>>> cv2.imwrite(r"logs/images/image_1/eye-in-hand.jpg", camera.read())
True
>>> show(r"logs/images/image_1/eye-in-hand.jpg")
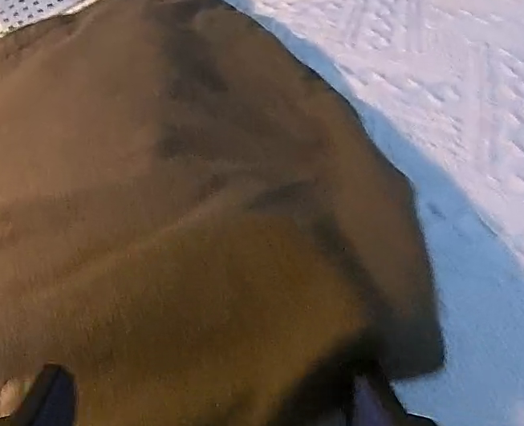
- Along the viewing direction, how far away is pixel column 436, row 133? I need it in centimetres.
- 17.9 cm.
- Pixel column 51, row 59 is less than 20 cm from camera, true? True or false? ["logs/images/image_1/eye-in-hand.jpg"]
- False.
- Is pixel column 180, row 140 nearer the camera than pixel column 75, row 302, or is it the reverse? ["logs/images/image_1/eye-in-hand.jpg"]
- Pixel column 75, row 302.
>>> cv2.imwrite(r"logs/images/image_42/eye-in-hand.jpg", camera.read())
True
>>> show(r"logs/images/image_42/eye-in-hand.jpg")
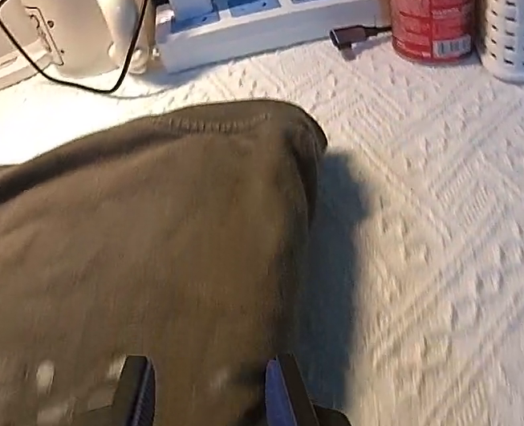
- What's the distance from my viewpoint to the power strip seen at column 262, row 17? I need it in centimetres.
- 30.9 cm.
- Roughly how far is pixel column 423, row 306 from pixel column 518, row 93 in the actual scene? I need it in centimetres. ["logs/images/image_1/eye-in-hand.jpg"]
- 11.4 cm.
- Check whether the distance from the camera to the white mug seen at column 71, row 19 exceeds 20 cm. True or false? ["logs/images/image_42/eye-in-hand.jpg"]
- True.
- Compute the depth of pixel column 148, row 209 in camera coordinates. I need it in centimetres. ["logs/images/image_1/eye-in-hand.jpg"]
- 17.4 cm.
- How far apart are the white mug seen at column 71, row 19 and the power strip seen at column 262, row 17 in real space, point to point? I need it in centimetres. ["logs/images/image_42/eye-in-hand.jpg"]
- 13.6 cm.
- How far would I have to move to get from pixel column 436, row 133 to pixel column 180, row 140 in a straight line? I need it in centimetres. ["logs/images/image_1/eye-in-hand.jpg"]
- 10.1 cm.
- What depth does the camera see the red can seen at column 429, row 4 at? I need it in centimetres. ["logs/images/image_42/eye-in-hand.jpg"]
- 25.6 cm.
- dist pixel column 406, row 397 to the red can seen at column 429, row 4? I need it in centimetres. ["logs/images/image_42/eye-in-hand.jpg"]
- 21.2 cm.
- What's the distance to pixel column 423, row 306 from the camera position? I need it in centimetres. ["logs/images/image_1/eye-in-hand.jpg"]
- 12.7 cm.
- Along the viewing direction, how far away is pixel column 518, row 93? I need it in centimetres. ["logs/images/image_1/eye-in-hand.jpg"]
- 18.4 cm.
